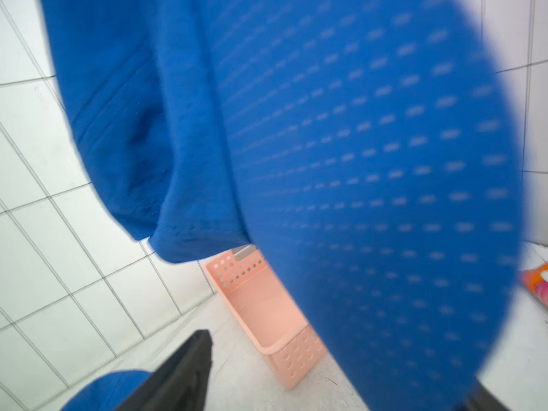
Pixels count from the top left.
Relative to my fingertips, how far to the side is the pink basket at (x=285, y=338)? A rough figure will do.
Left 15 mm
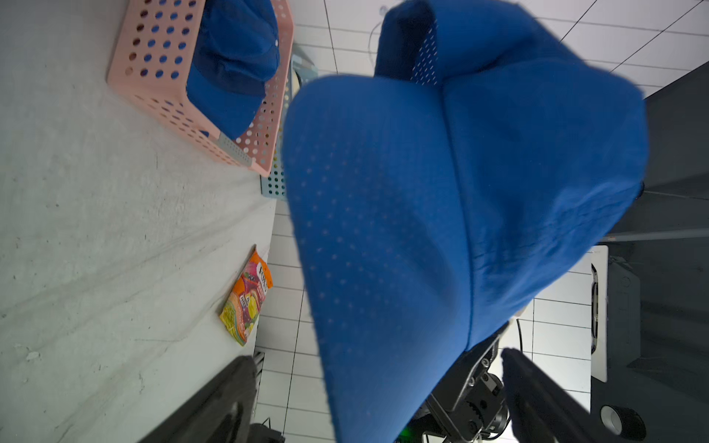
Relative to my fingertips, how far to the side is the pink basket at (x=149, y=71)?
a: left 207 mm b: right 207 mm
a
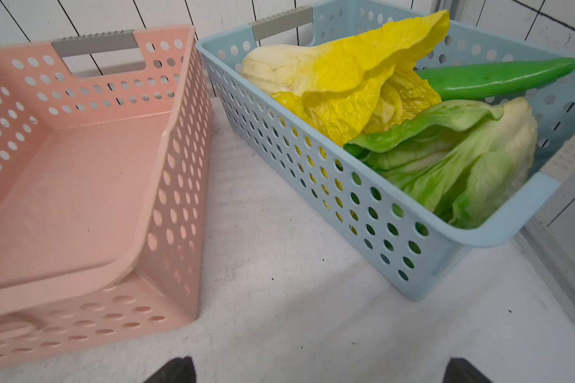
Relative to my fingertips, how far to the side is the pink basket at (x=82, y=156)?
a: right 262 mm b: left 262 mm
b
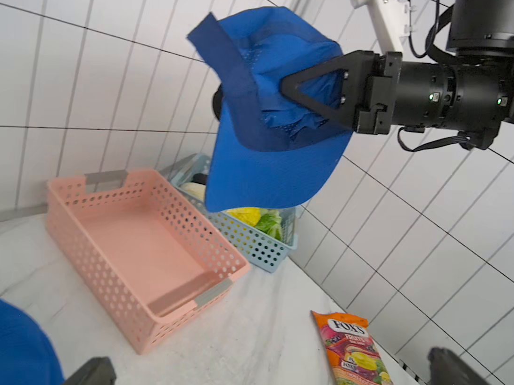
Relative to my fingertips, how far to the side is the blue baseball cap at (x=279, y=145)?
a: left 24 mm b: right 24 mm
b
